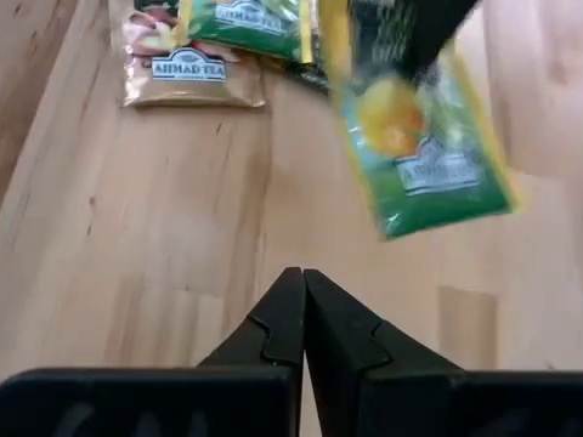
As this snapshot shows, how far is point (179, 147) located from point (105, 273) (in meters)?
0.060

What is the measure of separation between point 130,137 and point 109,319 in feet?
0.243

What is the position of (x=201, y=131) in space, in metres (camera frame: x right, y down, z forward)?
(-0.040, -0.038, 0.171)

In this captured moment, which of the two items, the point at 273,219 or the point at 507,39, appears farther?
the point at 507,39

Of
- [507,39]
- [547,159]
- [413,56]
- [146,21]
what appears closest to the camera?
[413,56]

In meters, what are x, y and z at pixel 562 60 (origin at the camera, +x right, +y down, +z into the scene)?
(0.173, -0.101, 0.258)

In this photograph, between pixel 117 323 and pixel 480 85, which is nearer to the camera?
pixel 117 323

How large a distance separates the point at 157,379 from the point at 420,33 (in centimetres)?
13.0

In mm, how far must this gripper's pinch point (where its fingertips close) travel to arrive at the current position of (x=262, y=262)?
53

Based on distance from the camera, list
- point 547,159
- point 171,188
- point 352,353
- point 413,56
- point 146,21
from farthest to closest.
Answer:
point 547,159 > point 146,21 > point 171,188 > point 413,56 > point 352,353

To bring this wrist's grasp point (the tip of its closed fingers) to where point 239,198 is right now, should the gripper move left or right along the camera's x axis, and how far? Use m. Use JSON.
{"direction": "left", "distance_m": 0.027}

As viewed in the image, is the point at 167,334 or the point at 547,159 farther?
the point at 547,159

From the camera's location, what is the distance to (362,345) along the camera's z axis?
66 mm

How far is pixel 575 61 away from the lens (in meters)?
0.261

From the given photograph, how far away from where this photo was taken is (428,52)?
5.14 inches

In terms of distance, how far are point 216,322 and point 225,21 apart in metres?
0.137

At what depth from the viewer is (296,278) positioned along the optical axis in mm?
99

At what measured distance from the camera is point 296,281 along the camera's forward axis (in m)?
0.097

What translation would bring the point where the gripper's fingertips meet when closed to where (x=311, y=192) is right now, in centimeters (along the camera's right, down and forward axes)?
(0.4, -3.2, 6.7)

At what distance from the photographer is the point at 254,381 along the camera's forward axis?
0.034m

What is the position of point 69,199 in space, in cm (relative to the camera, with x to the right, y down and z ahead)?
(-8.5, -0.7, 14.6)

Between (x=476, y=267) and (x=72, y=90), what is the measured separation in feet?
0.645

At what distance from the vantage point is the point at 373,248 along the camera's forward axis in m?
0.176

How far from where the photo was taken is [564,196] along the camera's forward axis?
219 millimetres

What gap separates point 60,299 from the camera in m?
0.135

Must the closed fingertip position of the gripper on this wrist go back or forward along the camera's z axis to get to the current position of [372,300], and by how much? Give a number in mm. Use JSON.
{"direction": "forward", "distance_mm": 58}

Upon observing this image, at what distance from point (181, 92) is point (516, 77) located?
0.197 m
